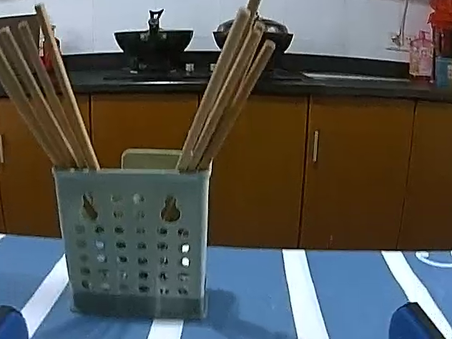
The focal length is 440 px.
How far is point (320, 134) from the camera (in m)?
1.52
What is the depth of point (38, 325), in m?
0.37
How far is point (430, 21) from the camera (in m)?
1.86
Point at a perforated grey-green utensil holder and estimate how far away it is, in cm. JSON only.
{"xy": [134, 224], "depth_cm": 36.5}
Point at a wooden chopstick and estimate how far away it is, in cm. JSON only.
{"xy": [265, 53], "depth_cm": 28.6}
